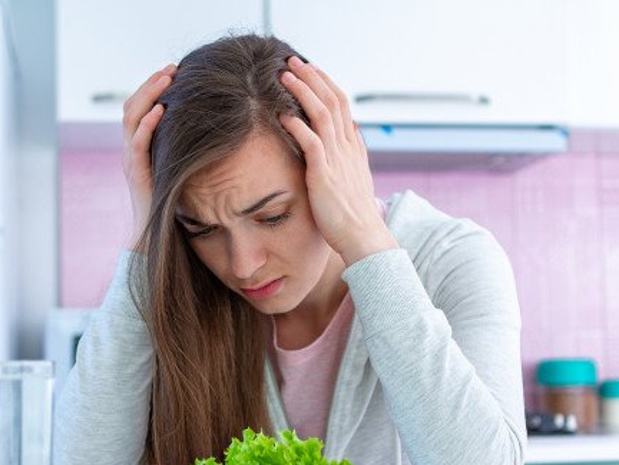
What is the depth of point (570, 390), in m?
2.816
